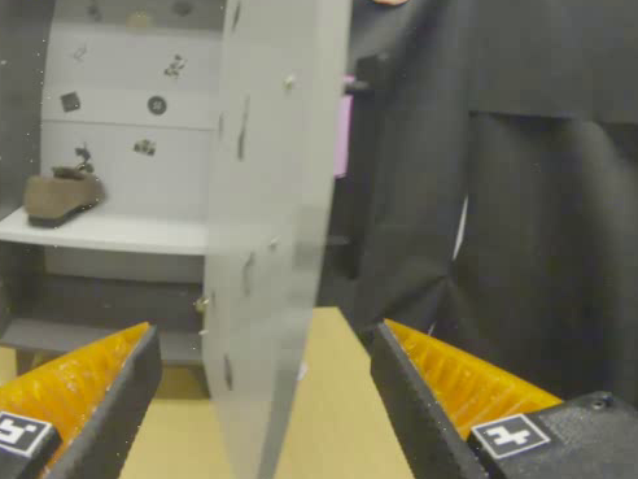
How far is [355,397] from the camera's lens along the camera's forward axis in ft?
2.407

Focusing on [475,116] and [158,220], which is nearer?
[158,220]

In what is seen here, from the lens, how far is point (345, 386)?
77.0 centimetres

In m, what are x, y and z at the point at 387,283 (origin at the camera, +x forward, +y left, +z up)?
(1.391, -0.226, -0.170)

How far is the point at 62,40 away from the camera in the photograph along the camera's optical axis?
628 mm

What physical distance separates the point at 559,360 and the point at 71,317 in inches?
45.99

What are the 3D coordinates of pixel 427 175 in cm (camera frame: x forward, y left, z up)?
(128.8, -34.2, 21.8)

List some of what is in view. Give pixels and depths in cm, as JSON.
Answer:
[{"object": "grey shoe cabinet", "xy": [11, 85], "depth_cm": 51.6}, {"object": "brown shoe", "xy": [62, 196], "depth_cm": 55.8}, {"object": "light wooden tabletop", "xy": [186, 474], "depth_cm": 49.8}]

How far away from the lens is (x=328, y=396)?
0.734 m

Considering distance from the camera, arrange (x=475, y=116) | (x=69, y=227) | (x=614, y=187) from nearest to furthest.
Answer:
1. (x=69, y=227)
2. (x=614, y=187)
3. (x=475, y=116)

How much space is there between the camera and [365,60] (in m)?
1.118

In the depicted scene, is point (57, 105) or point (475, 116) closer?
point (57, 105)

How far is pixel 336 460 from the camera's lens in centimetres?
57.0

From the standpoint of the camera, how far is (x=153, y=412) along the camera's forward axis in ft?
2.026

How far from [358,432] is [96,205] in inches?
25.77

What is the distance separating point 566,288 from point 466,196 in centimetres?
49.3

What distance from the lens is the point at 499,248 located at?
1.214 metres

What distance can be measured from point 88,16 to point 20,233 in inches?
19.86
